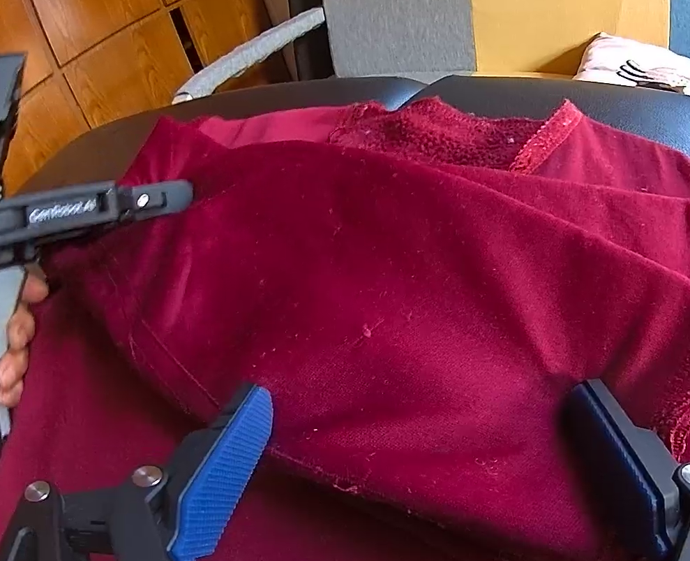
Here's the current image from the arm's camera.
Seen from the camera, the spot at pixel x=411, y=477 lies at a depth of 8.9 cm.
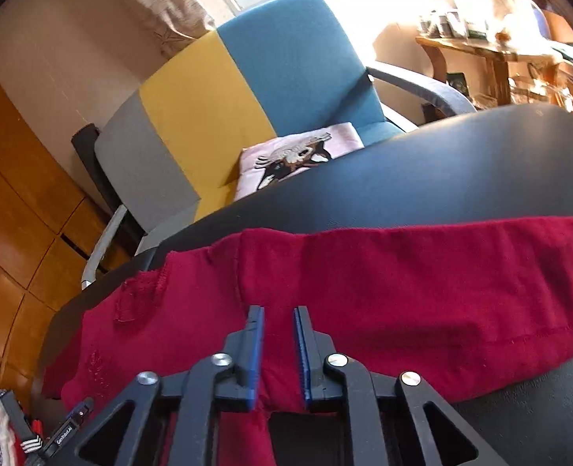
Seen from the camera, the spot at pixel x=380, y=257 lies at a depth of 18.5 cm.
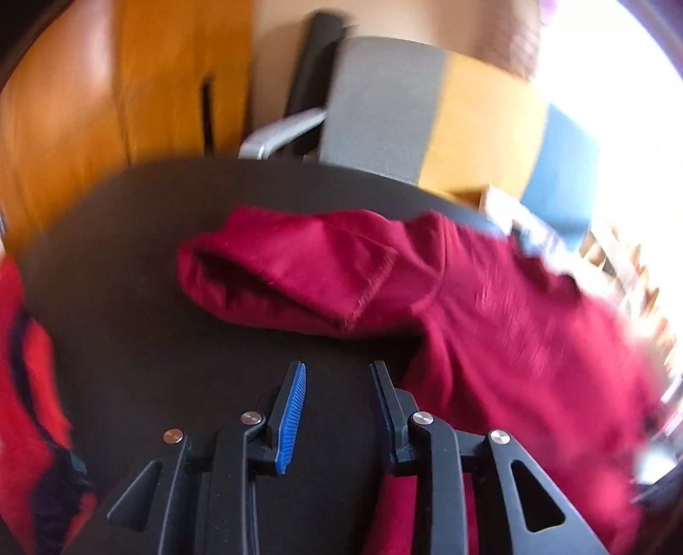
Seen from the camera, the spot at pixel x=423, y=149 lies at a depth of 75.3 cm.
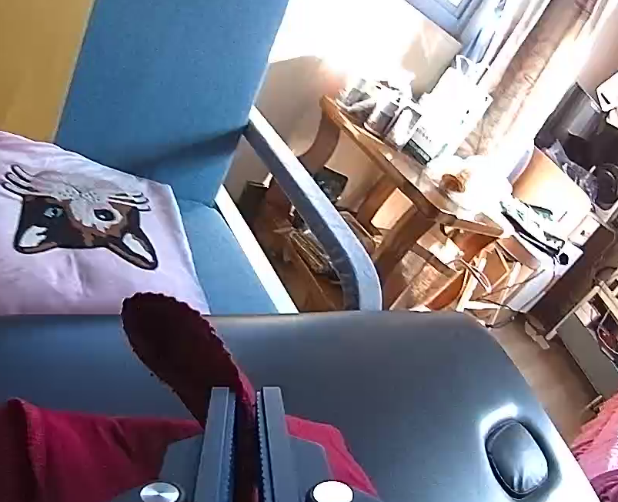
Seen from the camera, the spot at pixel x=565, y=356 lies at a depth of 240.5 cm.
